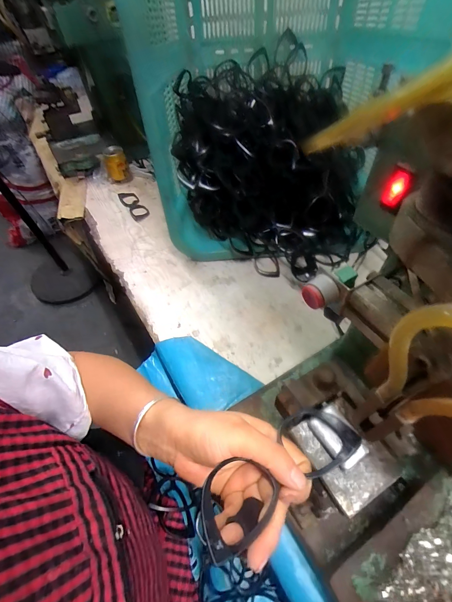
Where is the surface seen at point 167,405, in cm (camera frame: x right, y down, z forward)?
(-5.8, 10.3, 27.8)

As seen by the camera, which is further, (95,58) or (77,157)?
(77,157)

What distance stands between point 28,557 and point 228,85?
0.94 meters

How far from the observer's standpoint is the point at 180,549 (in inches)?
15.40

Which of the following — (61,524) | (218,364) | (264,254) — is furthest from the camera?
(264,254)

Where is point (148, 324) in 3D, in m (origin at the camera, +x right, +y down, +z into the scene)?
(-0.166, 0.051, 0.597)

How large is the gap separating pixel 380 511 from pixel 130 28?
3.636ft

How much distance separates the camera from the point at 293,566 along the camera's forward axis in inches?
13.57

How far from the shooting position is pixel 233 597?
1.304 feet

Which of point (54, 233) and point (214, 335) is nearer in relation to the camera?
point (214, 335)

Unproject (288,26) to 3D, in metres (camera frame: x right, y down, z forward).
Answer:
(0.152, -0.671, 0.683)

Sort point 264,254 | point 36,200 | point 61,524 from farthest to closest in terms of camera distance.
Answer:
point 36,200 → point 264,254 → point 61,524

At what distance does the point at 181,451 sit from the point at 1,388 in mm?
173

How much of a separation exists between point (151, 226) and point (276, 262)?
376mm

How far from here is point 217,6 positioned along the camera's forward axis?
625mm

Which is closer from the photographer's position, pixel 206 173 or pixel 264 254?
pixel 206 173

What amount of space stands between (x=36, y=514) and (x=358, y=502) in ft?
0.82

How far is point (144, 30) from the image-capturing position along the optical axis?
64.4 centimetres

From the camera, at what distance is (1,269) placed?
185.1 cm

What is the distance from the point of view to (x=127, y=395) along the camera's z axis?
0.31 meters

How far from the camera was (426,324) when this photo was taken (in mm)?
108

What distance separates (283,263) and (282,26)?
1.879ft

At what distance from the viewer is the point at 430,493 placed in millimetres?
327
